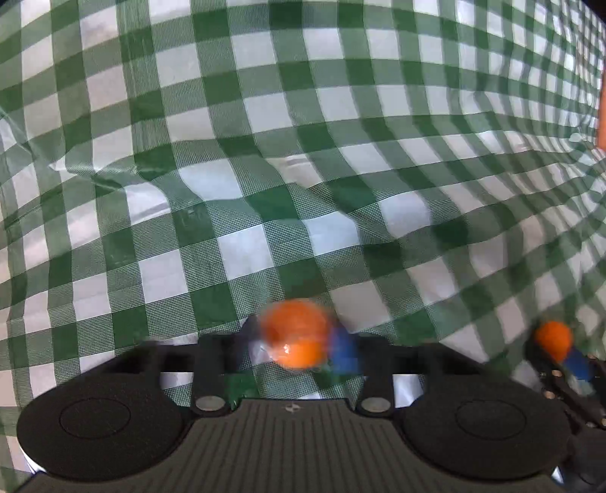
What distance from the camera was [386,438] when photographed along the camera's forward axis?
0.048 metres

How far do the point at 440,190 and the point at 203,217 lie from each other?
0.177m

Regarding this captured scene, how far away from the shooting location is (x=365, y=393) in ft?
0.212

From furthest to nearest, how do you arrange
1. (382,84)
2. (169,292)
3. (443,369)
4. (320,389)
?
(382,84)
(169,292)
(320,389)
(443,369)

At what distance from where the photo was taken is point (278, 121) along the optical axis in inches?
7.97

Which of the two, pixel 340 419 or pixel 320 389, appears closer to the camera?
pixel 340 419

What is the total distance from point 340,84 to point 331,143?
61mm

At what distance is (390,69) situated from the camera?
8.46 inches

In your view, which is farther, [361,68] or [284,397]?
[361,68]

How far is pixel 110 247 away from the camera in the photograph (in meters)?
0.176

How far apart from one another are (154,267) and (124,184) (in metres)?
0.066

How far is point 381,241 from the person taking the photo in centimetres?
18.9

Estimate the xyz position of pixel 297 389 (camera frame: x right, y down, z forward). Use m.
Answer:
(0.002, 0.078, 0.148)

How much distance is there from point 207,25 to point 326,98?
0.118m

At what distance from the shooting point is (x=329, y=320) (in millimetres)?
136

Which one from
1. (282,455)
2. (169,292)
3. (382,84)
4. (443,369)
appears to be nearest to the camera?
(282,455)

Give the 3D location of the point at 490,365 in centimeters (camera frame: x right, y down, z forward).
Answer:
(14.0, 8.1, 15.4)

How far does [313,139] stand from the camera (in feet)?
0.676

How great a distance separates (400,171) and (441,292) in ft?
0.319

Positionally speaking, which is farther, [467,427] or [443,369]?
[443,369]

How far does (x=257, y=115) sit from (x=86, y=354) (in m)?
0.216

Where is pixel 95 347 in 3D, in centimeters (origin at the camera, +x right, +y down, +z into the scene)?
(-13.5, 6.4, 14.8)

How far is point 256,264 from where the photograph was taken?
0.609 ft
